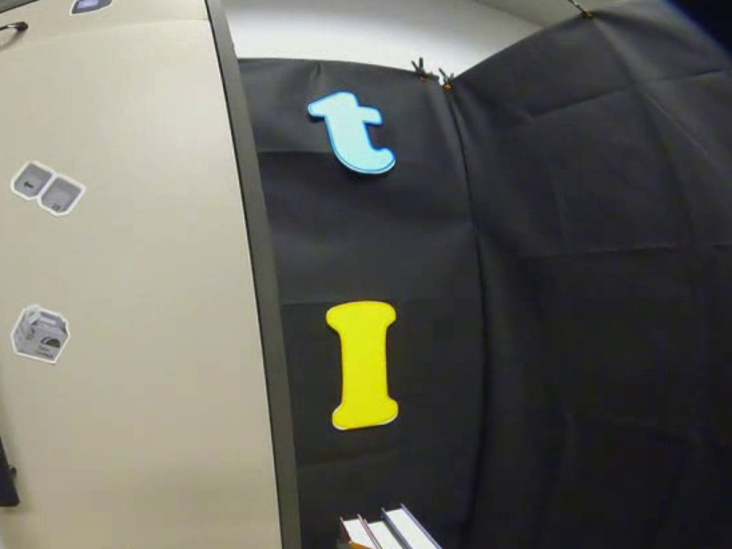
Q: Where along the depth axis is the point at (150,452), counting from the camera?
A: 10.2 in
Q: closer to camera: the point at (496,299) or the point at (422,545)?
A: the point at (422,545)
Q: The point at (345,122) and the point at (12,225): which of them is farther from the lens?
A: the point at (345,122)
